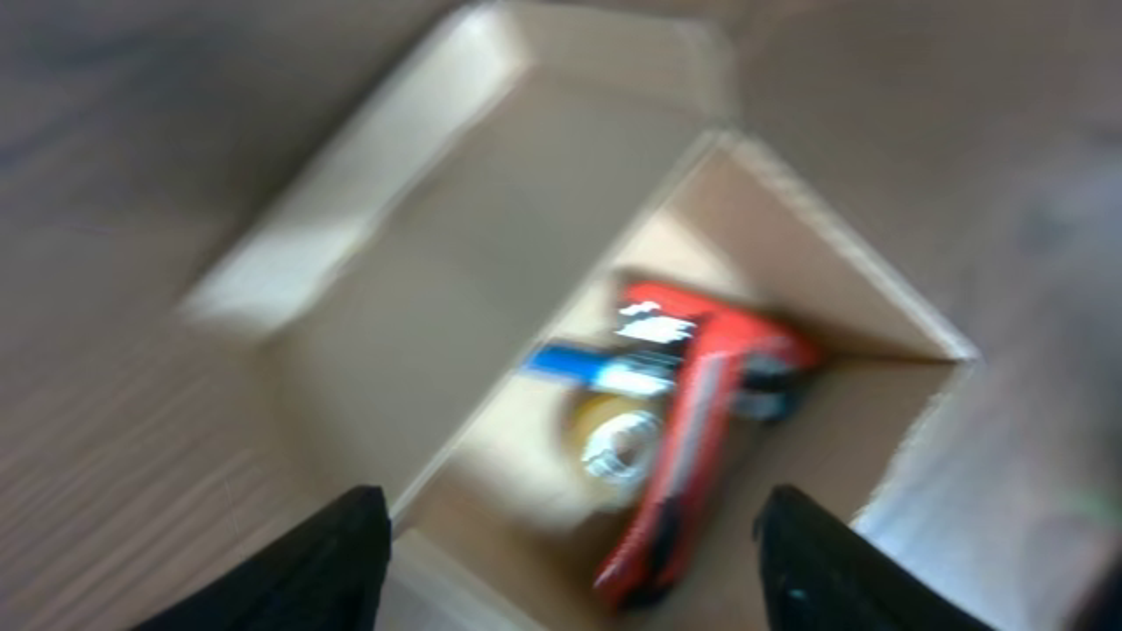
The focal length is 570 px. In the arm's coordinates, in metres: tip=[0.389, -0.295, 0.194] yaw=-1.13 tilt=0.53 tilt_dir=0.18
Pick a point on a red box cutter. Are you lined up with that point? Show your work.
Red box cutter: pixel (675, 314)
Going straight down, the gripper lands at: (502, 402)
Offset right in the image ≈ 0.086 m
Offset up in the image ≈ 0.046 m
Image right, in the arm's axes = (cos(yaw), sin(yaw)) = (cos(-1.13), sin(-1.13)) = (0.427, -0.904)
Image up, in the arm's axes = (-sin(yaw), cos(yaw)) = (0.904, 0.427)
Move = offset right × image right + offset up × image up = 0.086 × (0.427, -0.904) + 0.046 × (0.904, 0.427) = (0.078, -0.058) m
New position = tip + move = (0.389, -0.295) + (0.078, -0.058) = (0.467, -0.353) m
Distance to move = √(0.078² + (-0.058)²) = 0.097 m
Lined up (within 0.02 m)? 0.097 ≥ 0.02, so no
